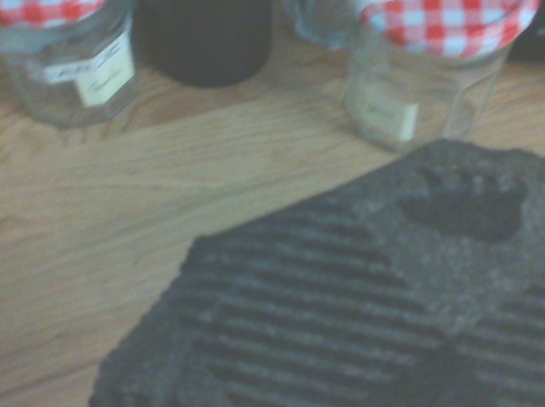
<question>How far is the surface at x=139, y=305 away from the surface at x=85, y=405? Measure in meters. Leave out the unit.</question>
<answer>0.051</answer>
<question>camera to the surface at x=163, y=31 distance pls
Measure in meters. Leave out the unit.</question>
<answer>0.406</answer>
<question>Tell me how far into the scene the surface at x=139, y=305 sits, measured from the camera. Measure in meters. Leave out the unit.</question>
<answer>0.360</answer>
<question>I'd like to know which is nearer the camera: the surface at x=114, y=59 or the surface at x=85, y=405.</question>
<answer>surface at x=85, y=405</answer>
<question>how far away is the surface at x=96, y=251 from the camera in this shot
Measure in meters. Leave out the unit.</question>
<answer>0.374</answer>
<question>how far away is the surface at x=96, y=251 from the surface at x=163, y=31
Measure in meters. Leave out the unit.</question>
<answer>0.122</answer>
